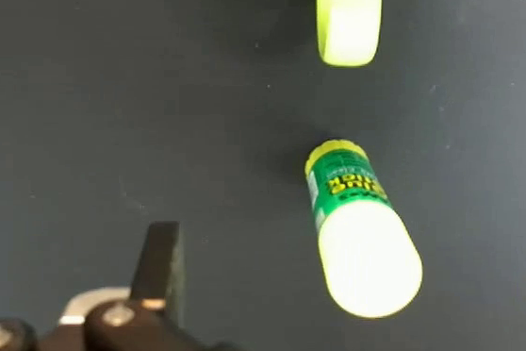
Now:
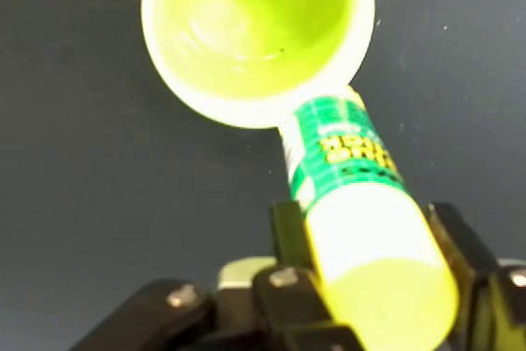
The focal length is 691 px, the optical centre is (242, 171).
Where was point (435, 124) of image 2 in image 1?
[467, 100]
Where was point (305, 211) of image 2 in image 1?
moved
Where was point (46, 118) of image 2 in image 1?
out of view
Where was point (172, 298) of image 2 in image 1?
on the gripper
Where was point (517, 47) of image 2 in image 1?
out of view
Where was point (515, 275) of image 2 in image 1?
on the gripper
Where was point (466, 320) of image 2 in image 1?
on the gripper
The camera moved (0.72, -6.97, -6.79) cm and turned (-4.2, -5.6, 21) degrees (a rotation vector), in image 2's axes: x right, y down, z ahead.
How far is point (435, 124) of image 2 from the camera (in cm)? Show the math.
Same point in image 1: (467, 100)
Lens distortion: small
Without the rotation = (467, 100) rotated by (4.2, 5.6, -21) degrees = (494, -47)
Disparity in y = -47 - 124 = -171 px
Pixels from centre = -47 - 171 = -218 px
Depth = (focal length * move down - pixels from centre * move ahead) / disparity = (691 * (-6.97) - (-218) * (-6.79)) / (-171) = (-4816.27 - 1480.22) / (-171) = -6296.49 / (-171) = 36.8 cm
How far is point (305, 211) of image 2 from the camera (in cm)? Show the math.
Same point in image 1: it moved, so can't triangulate
Depth by eye: about 16.5 cm
